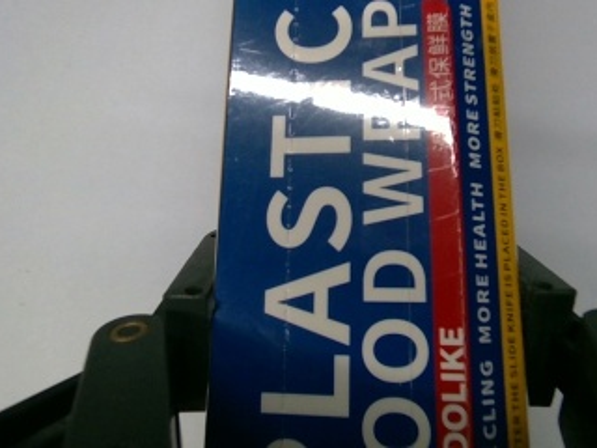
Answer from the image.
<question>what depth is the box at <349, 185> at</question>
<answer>74 mm</answer>
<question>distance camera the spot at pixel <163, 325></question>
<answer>70 mm</answer>
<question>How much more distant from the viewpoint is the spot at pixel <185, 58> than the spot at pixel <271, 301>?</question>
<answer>119 mm</answer>
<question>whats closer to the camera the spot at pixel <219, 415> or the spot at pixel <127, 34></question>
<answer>the spot at pixel <219, 415></answer>
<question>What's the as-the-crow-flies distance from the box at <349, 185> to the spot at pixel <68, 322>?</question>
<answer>150 mm</answer>
